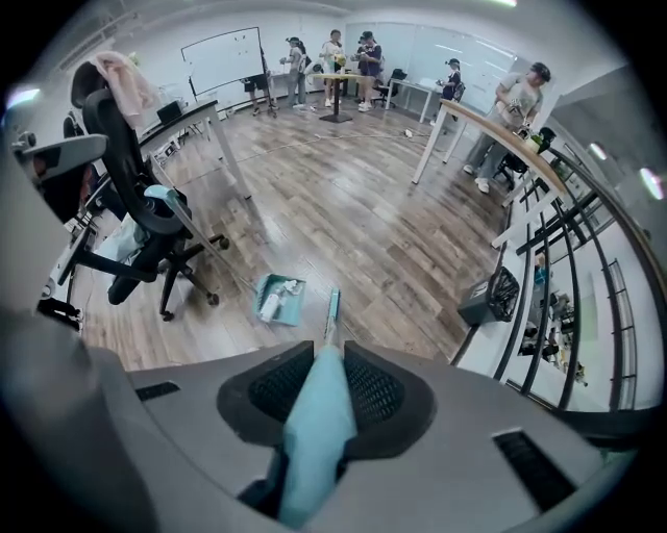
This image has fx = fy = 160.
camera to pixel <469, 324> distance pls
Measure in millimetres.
752
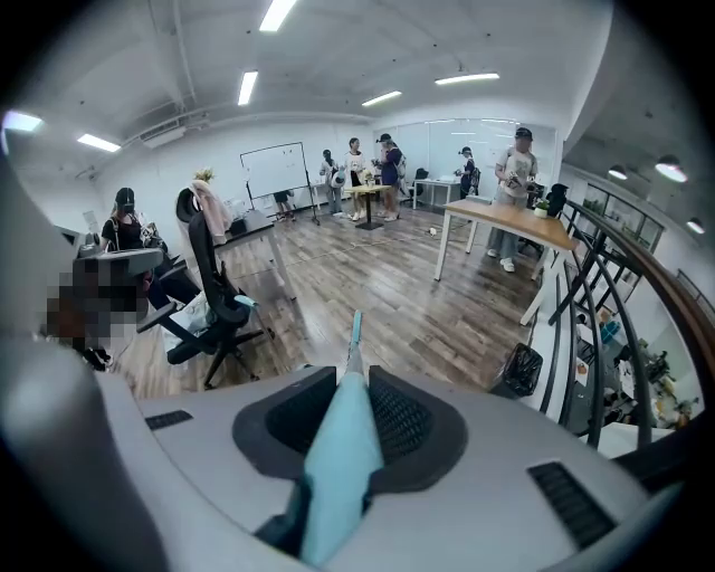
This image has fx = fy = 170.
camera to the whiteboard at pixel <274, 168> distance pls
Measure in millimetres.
2758
